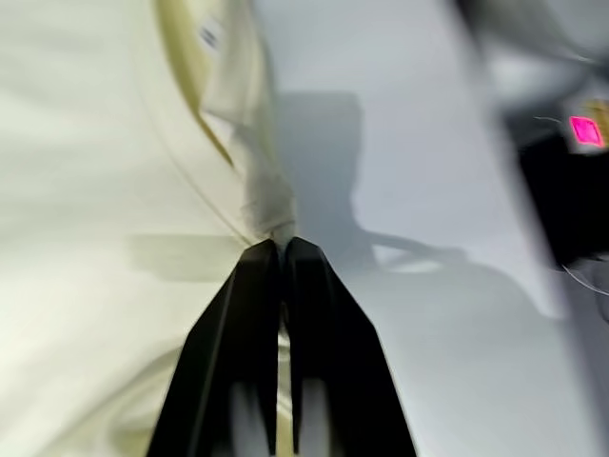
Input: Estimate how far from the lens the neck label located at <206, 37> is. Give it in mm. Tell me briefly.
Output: The estimated depth of the neck label located at <206, 37> from the camera is 115 millimetres.
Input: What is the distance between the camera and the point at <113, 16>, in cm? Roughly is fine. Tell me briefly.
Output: From the lens, the point at <113, 16> is about 13 centimetres away.
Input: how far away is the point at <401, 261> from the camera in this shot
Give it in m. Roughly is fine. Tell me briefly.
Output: The point at <401, 261> sits 0.13 metres from the camera.
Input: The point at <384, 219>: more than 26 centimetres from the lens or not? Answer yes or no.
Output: no
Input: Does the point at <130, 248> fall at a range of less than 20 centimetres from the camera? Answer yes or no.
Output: yes
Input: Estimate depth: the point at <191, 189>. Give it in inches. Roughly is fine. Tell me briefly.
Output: From the lens, the point at <191, 189> is about 4 inches away.
